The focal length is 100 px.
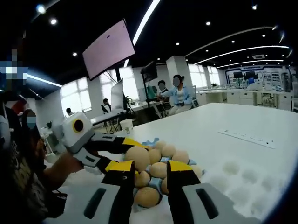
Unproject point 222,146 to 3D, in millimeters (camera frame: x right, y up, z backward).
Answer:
(233, -99, -246)

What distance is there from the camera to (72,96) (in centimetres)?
373.3

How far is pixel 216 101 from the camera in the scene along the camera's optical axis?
269.3 centimetres

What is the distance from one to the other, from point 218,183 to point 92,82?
5.244 meters

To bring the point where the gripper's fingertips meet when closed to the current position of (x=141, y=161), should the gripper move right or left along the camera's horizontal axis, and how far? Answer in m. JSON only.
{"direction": "left", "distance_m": 0.025}

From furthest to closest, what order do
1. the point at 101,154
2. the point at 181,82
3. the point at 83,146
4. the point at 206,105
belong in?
the point at 181,82, the point at 206,105, the point at 101,154, the point at 83,146

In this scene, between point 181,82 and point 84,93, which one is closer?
point 181,82

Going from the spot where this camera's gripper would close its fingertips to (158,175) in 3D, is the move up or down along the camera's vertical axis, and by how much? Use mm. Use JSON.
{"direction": "down", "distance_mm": 57}

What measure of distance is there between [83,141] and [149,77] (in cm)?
182.3

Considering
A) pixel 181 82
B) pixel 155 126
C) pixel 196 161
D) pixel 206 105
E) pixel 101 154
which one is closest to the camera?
pixel 196 161

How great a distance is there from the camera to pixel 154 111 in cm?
226.6

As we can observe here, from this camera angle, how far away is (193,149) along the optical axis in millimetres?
288

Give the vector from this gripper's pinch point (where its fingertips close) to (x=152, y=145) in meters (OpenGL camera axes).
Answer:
(-0.003, -0.042, -0.187)

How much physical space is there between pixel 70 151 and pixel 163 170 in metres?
0.187

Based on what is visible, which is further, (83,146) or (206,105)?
(206,105)

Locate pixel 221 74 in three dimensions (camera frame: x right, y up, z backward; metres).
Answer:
(4.991, 2.875, -5.170)

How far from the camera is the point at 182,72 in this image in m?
3.827

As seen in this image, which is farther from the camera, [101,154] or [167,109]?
[167,109]

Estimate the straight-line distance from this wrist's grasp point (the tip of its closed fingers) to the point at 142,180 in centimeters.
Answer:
7.0

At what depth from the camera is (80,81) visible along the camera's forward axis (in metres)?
3.837

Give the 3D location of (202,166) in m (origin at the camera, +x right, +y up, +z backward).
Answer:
(0.130, -0.130, -0.201)

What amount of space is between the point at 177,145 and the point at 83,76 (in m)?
5.334

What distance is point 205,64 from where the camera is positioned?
5.122 m

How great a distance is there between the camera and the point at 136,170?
0.127 metres

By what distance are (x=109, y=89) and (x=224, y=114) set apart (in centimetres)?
473.3

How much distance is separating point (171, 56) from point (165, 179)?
4645 mm

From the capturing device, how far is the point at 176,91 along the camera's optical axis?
224.8 centimetres
